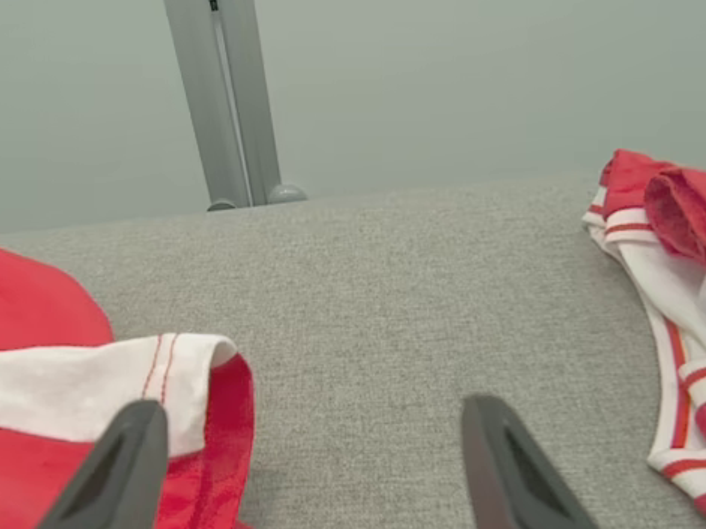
| distance camera to the spot at pixel [586, 203] | 338 mm |
| point-to-point distance the spot at pixel [263, 495]–the spot at pixel [657, 125] | 587 mm |
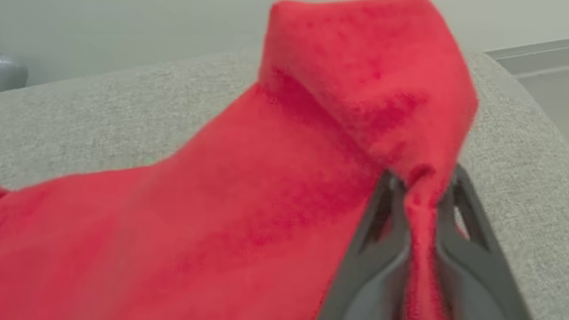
| distance camera to the spot at pixel [133, 1] | 572 mm |
| point-to-point distance the spot at pixel [160, 25]–the spot at pixel [221, 29] | 66 mm |
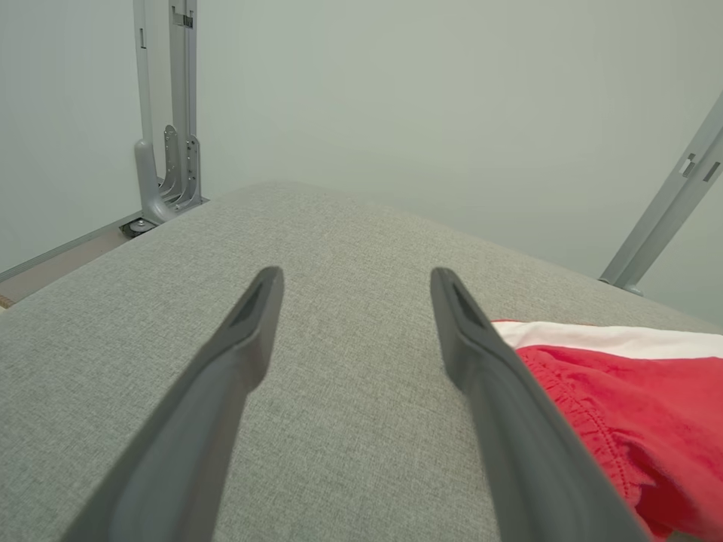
| distance camera to the spot at pixel [146, 43] | 616 mm |
| point-to-point distance the spot at pixel [321, 296]–the spot at pixel [398, 379] | 86 mm |
